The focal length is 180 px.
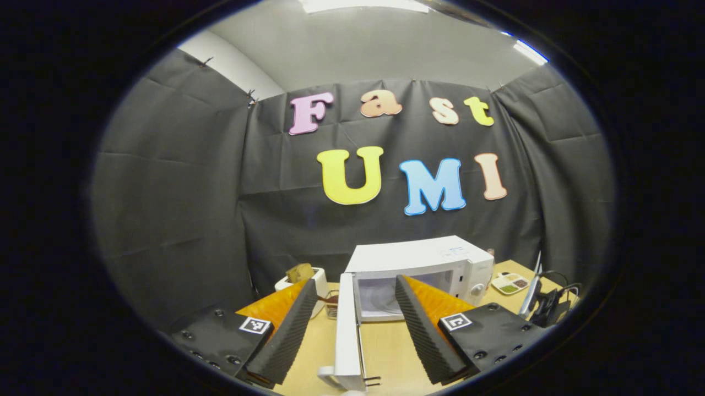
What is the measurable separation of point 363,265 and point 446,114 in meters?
1.177

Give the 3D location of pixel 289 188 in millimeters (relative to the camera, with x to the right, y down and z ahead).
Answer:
(-342, -77, 931)

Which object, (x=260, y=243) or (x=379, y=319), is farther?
(x=260, y=243)

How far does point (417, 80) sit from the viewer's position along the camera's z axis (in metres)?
1.020

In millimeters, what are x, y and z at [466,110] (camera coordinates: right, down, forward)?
(845, -754, 934)

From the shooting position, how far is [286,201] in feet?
3.009

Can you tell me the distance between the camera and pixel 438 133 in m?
0.935

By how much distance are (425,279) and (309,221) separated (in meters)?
0.642

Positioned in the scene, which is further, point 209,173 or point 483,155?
point 483,155

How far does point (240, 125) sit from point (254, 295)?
1264mm

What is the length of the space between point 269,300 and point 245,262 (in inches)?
38.20

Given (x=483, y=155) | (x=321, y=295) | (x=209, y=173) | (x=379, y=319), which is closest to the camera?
(x=379, y=319)

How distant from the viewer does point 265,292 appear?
89.3 cm

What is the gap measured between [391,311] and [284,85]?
3.406m

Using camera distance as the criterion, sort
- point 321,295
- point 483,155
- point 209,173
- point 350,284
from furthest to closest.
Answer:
point 483,155 → point 209,173 → point 321,295 → point 350,284

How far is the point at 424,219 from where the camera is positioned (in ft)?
2.890

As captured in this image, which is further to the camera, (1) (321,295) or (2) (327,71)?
(2) (327,71)

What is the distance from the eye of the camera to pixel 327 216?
2.979 feet

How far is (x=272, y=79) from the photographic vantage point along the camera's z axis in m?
2.013

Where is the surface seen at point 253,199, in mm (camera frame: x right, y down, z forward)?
(-565, -8, 902)

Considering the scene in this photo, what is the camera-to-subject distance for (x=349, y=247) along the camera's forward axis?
888 millimetres

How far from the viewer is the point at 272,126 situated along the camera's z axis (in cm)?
101.1

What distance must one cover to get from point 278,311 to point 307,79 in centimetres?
313.0
